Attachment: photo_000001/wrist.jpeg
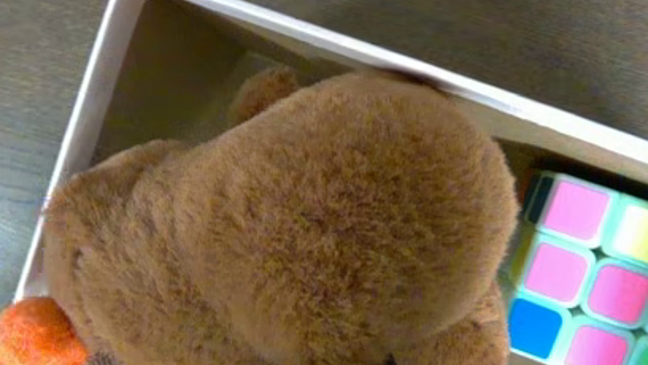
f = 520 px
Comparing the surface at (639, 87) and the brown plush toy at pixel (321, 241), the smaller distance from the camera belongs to the brown plush toy at pixel (321, 241).
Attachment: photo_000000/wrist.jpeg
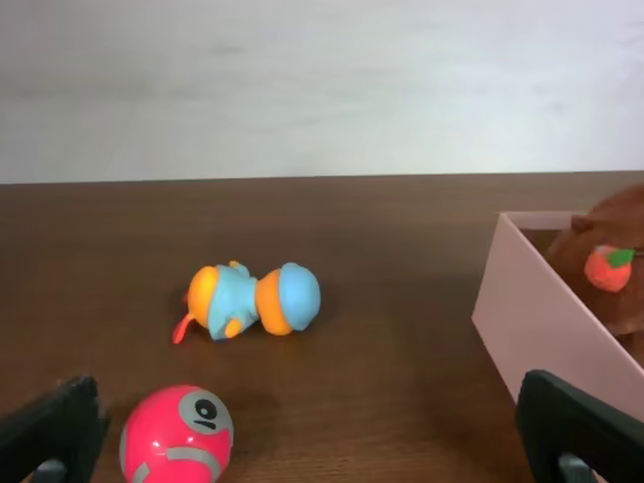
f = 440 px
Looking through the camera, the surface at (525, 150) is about 25.6 inches away.
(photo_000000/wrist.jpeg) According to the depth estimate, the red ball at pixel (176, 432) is 8.3 inches from the camera.
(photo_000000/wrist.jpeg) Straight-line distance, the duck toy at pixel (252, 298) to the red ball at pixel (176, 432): 5.5 inches.
